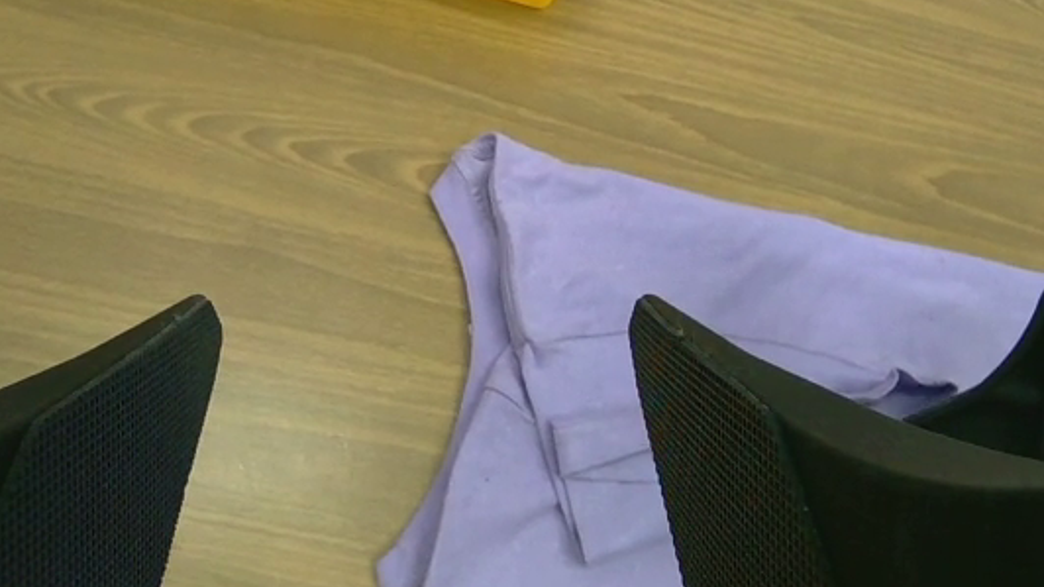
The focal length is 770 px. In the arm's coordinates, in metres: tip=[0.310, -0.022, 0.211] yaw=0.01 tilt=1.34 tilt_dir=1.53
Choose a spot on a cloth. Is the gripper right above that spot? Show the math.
Cloth: at (532, 562)
Where the gripper would land: (346, 466)
Gap right in the picture ≈ 0.078 m
Gap up in the picture ≈ -0.037 m
Picture right, in the arm's axes = (cos(yaw), sin(yaw)) = (cos(0.01), sin(0.01)) = (1.000, 0.010)
Picture up, in the arm's axes = (-sin(yaw), cos(yaw)) = (-0.010, 1.000)
Move = gap right · picture right + gap up · picture up = 0.078 · (1.000, 0.010) + (-0.037) · (-0.010, 1.000) = (0.078, -0.036) m
Goal = tip + move = (0.310, -0.022) + (0.078, -0.036) = (0.388, -0.058) m
Distance to move = √(0.078² + (-0.036)²) = 0.086 m
Lined up (within 0.02 m)? 0.086 ≥ 0.02, so no
